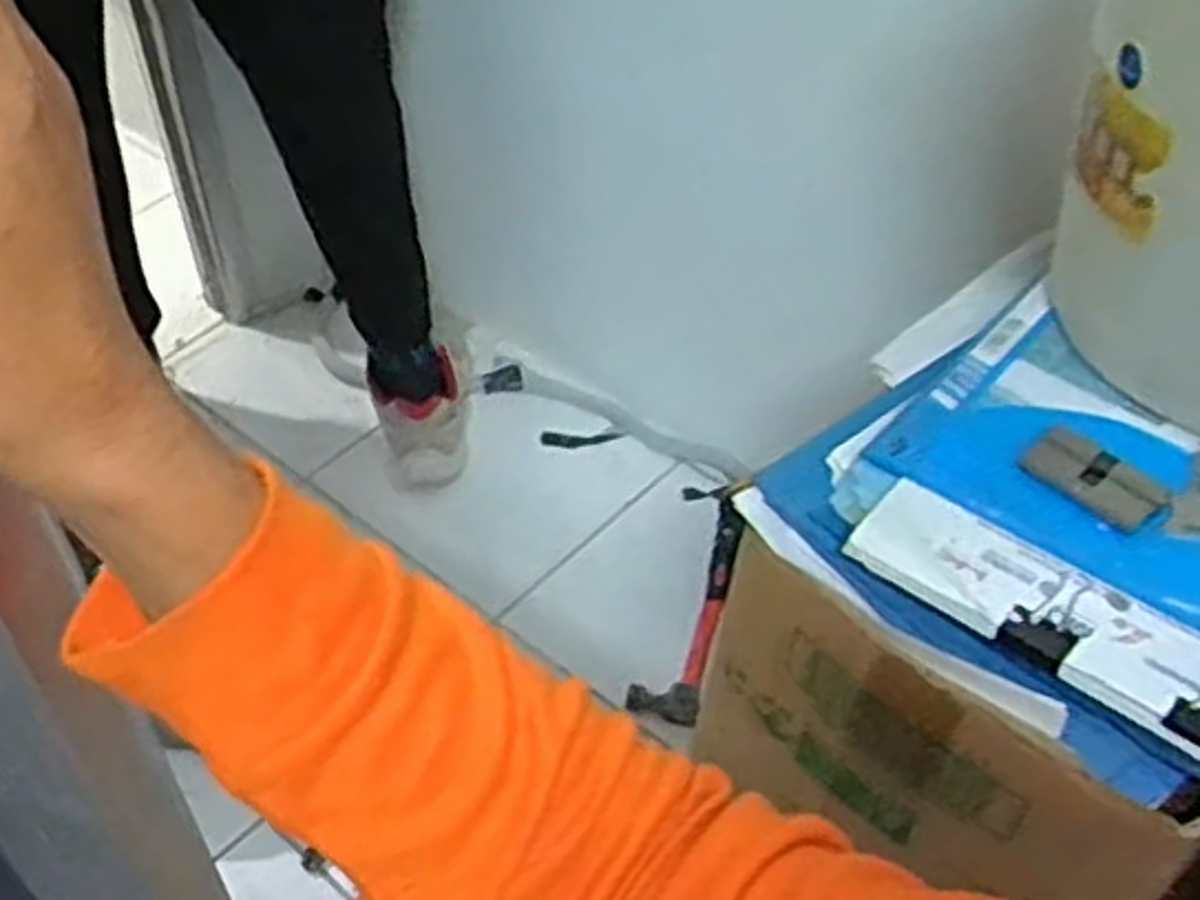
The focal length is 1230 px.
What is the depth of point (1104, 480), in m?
0.62
